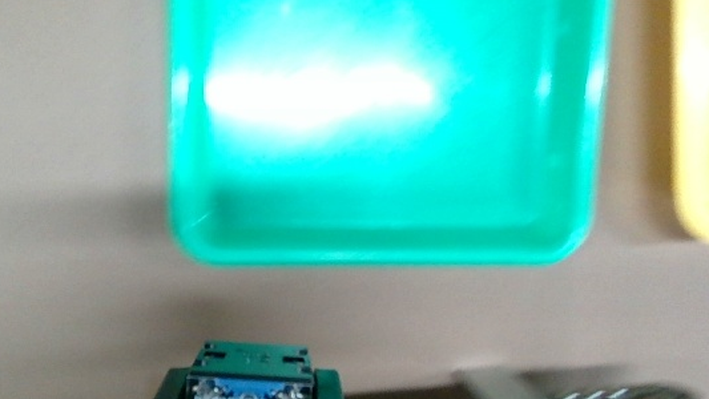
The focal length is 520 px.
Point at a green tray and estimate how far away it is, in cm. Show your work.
Position in the image: (390, 55)
Opposite edges: (172, 78), (604, 78)
Size in the image = 604 - 172 = 432 px
Real size ~ 25.1 cm
Distance from the camera = focal length * real size / size in the image = 520 * 25.1 / 432 = 30.2 cm
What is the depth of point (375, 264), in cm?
30.6
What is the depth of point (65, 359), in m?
0.326
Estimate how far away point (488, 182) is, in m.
0.329
